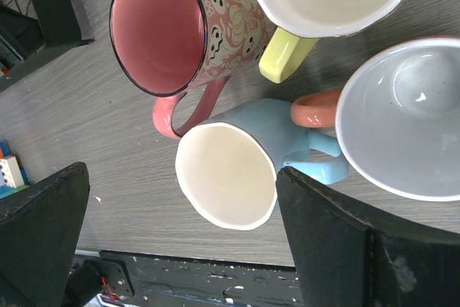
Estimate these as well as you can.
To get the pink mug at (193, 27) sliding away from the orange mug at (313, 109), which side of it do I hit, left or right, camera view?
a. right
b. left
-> a
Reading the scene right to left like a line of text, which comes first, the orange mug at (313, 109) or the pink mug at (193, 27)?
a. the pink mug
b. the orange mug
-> b
